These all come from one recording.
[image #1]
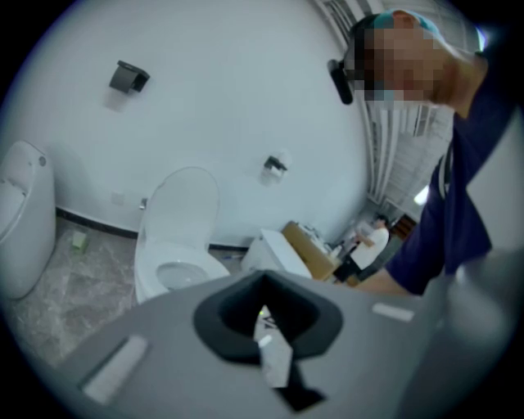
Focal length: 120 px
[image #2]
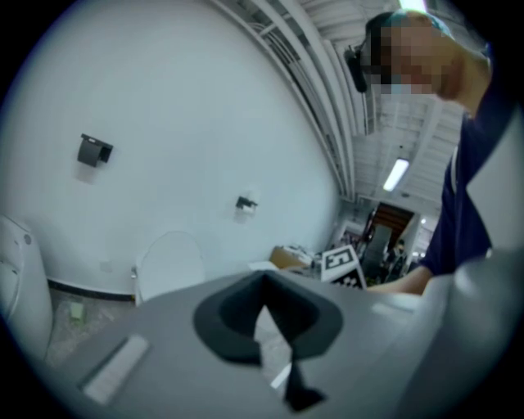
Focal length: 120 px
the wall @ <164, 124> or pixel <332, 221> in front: the wall @ <164, 124>
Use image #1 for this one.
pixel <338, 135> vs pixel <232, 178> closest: pixel <232, 178>
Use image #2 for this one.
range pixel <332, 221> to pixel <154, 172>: 4.471 m
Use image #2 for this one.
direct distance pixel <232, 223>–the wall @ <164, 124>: 0.899 m
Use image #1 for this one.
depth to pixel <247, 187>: 1.010 m
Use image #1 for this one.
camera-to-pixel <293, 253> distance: 1.211 m
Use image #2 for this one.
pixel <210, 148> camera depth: 0.772 m
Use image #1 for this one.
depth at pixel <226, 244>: 1.277 m
